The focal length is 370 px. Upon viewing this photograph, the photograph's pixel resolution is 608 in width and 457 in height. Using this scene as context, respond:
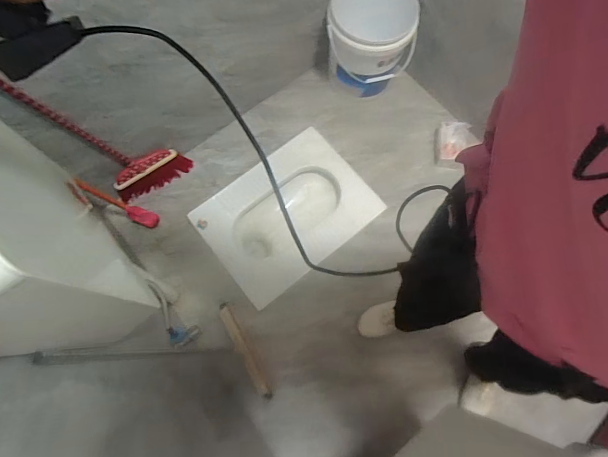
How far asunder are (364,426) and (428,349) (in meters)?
0.311

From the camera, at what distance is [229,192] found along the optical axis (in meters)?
1.374

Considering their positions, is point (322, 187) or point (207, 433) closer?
point (207, 433)

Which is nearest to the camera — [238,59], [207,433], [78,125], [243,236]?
[78,125]

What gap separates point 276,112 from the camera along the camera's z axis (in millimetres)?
1430

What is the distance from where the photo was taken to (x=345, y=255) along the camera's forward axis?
127.6 cm

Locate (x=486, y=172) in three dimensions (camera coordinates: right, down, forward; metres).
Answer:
(0.199, -0.061, 0.405)

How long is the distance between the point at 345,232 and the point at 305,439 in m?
0.679

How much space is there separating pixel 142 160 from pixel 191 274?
41.4cm

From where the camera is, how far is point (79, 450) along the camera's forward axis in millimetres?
427

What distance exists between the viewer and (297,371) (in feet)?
3.848

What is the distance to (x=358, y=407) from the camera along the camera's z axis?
1.151 meters

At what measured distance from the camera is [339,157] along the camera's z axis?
1.389m

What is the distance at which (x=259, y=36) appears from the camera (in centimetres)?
115.3

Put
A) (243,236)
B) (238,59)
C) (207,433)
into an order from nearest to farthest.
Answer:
(207,433) < (238,59) < (243,236)

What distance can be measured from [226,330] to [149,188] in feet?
1.906

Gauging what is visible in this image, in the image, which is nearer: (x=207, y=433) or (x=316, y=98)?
(x=207, y=433)

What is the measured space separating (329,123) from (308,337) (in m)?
0.799

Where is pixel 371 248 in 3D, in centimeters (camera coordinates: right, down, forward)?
(23.4, 7.1, 128.1)

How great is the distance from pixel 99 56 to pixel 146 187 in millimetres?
517

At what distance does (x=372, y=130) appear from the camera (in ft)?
4.709

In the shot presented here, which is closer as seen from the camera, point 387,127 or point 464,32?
point 464,32

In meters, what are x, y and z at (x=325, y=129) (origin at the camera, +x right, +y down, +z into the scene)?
(0.082, -0.382, 1.427)
